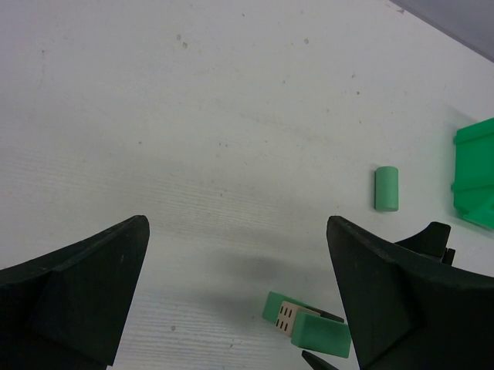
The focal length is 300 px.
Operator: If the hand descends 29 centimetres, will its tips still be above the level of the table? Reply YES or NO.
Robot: NO
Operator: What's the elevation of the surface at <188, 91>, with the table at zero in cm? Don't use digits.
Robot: Zero centimetres
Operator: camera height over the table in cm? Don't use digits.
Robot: Thirty-one centimetres
